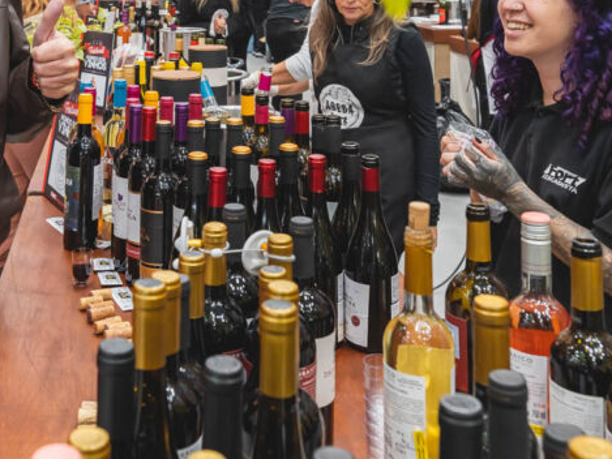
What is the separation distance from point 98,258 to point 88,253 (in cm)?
6

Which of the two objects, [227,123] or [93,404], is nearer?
[93,404]

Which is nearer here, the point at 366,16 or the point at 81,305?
the point at 81,305

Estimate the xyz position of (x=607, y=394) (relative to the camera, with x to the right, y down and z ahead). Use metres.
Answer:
(0.35, 0.19, 1.13)

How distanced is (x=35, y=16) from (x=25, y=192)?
223cm

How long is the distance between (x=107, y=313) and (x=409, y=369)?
747mm

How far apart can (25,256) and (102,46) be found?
2.92 feet

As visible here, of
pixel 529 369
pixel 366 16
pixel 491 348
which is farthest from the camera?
pixel 366 16

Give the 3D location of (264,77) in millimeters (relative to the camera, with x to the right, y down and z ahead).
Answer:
(-132, -473, 2636)

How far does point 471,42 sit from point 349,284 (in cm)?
391

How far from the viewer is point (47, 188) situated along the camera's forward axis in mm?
2692

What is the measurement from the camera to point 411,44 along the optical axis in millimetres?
3142

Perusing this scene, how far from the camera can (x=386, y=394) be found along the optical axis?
1.16 metres

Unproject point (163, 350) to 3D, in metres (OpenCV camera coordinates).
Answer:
(-0.15, 0.12, 0.90)

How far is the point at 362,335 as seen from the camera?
1.65 meters

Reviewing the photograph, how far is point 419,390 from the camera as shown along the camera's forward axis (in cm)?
111

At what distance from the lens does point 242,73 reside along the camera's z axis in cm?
409

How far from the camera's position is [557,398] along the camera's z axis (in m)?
1.15

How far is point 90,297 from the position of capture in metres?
1.79

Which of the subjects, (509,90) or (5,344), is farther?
(509,90)

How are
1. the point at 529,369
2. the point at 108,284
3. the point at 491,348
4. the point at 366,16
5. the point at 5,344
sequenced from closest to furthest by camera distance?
the point at 491,348 → the point at 529,369 → the point at 5,344 → the point at 108,284 → the point at 366,16

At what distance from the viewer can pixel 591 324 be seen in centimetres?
116

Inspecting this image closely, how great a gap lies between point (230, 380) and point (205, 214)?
0.96m
